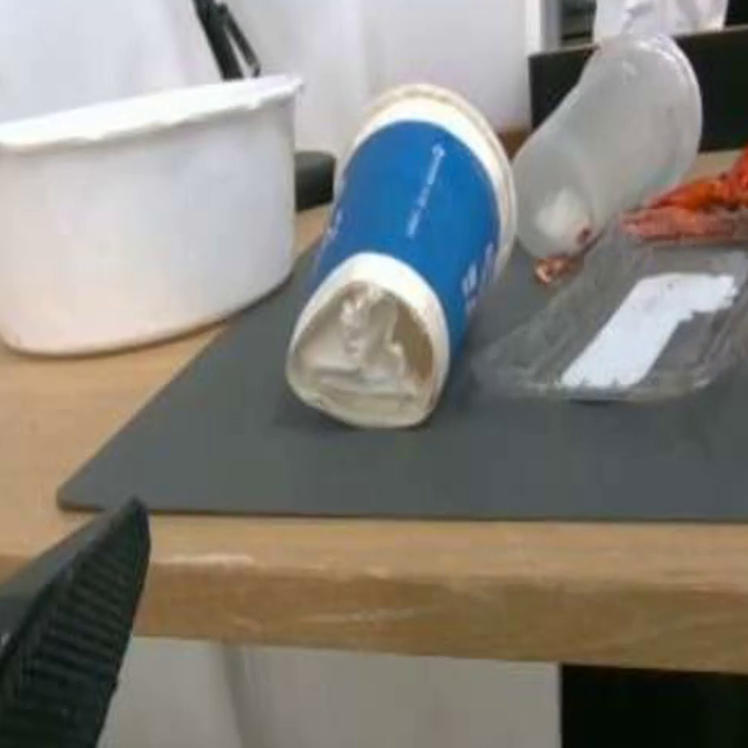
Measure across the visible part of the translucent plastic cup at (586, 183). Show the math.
True size ≈ 15.7 cm
Edge pixels: (532, 256), (684, 54)
Size in the image = √((684 - 532)² + (256 - 54)²) = 253 px
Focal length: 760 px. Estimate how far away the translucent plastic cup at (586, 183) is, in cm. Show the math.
Distance = focal length × true size / size in the image = 760 × 15.7 / 253 = 47.2 cm
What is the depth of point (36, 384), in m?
0.41
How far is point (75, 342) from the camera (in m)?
0.42
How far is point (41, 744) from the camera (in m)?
0.09
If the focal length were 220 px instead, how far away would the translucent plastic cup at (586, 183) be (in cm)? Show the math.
Distance = focal length × true size / size in the image = 220 × 15.7 / 253 = 13.7 cm
